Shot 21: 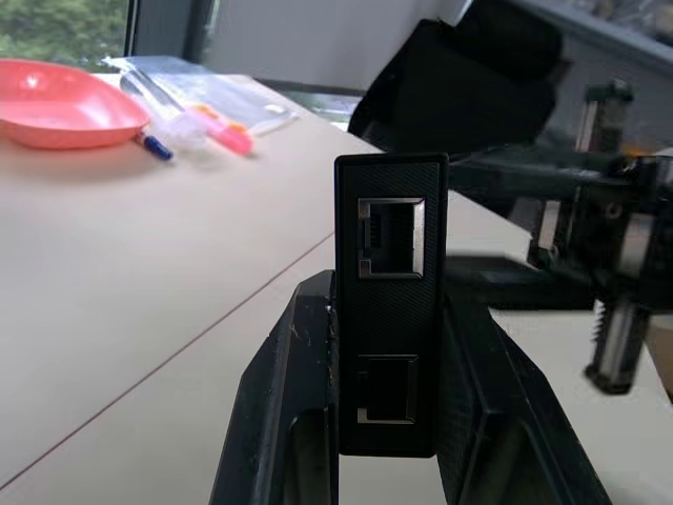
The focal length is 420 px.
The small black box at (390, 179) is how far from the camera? Close to 7.9 cm.
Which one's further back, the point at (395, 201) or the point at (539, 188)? The point at (539, 188), by depth.
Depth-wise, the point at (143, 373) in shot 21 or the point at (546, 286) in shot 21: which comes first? The point at (546, 286) in shot 21 is closer to the camera.
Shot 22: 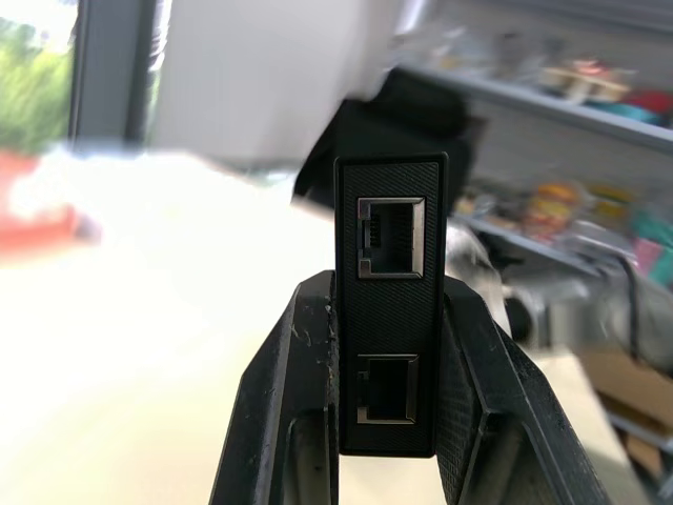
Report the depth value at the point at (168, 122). Maybe 85.5 cm.
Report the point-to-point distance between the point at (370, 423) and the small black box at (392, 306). 2.4 cm
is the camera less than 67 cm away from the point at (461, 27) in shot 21 No
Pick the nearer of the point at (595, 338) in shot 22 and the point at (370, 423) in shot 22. The point at (370, 423) in shot 22, by the look of it.
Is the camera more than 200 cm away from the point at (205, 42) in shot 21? No
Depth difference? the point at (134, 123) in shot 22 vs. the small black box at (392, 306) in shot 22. My estimate is 69.7 cm.
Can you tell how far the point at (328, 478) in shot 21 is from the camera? It's about 6.2 cm away.
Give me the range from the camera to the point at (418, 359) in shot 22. It's about 7.6 cm away.
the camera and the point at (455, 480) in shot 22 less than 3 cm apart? No
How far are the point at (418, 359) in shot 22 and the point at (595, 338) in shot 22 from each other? It comes to 31.6 cm.
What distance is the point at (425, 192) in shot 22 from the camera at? I'd say 7.7 cm.
